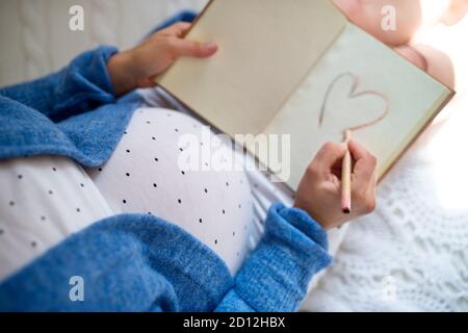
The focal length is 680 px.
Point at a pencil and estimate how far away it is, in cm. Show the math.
Position in the image: (346, 178)
Edges: (345, 213), (347, 130)
Size in the image = sqrt((347 - 345)^2 + (213 - 130)^2) = 83 px
True size: about 9.5 cm
Distance = focal length * true size / size in the image = 680 * 9.5 / 83 = 77.8 cm
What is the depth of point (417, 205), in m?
0.907
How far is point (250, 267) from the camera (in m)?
0.840
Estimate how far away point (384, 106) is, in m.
0.860
